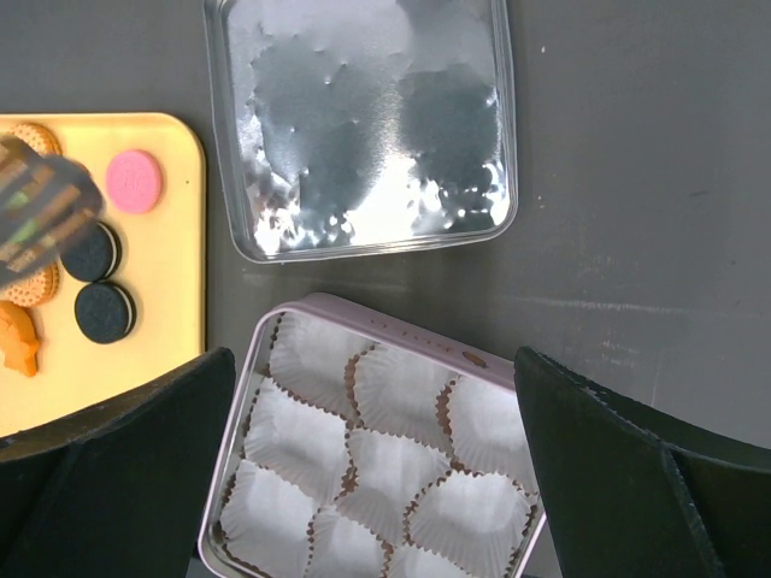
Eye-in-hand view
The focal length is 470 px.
(1) Would going 8.1 centimeters forward leave the gripper's fingertips short of the pink cookie seen at x=135, y=180? Return a boolean.
Solution: true
(2) Toward which side of the image, left or right, must the yellow plastic tray seen at x=81, y=373 move to be horizontally centred?
Solution: right
(3) Looking across the image horizontally, which side of the gripper fingers is the round dotted orange cookie seen at x=36, y=289 on?
Solution: left
